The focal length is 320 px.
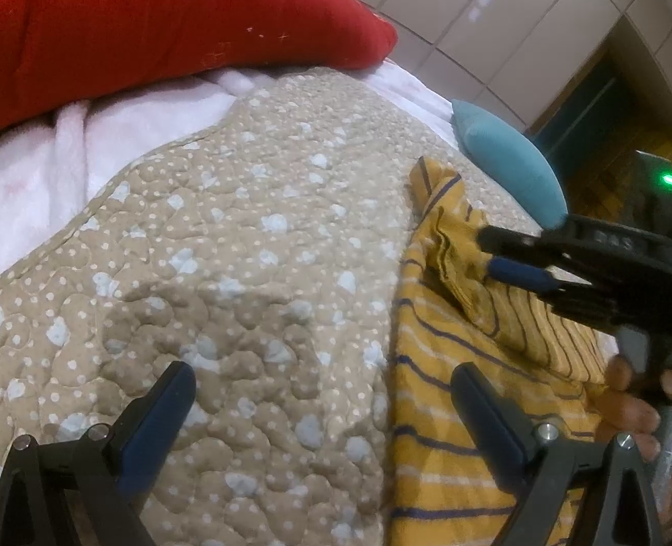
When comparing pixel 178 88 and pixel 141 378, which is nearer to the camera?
pixel 141 378

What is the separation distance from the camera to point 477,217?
0.321 meters

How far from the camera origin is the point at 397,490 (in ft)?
0.373

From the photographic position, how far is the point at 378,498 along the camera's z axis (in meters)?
0.117

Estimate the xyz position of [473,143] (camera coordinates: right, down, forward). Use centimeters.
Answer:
(32.3, -30.1, 64.4)

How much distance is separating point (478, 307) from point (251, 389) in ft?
0.626

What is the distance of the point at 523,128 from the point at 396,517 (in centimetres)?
232.7

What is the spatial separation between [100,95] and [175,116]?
0.068 m

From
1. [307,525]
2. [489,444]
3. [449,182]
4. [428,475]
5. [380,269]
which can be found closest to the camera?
[489,444]

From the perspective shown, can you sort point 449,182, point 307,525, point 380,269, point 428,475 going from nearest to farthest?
point 307,525
point 428,475
point 380,269
point 449,182

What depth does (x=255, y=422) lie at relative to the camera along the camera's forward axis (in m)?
0.114

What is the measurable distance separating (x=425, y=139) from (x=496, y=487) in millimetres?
460

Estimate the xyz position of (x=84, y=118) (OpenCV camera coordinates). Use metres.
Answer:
(-0.174, -0.108, 0.149)

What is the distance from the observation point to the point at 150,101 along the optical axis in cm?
19.7

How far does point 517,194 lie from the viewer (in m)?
0.680

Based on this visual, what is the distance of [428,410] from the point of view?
0.155 m

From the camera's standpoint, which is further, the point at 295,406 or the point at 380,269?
the point at 380,269

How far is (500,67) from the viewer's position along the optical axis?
149.4 cm

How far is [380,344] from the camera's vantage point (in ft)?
0.588

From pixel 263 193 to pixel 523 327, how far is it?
9.84 inches

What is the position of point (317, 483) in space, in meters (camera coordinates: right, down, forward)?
(-0.007, 0.086, 0.109)

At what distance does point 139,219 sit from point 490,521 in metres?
0.256

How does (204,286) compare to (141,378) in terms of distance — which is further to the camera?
(204,286)
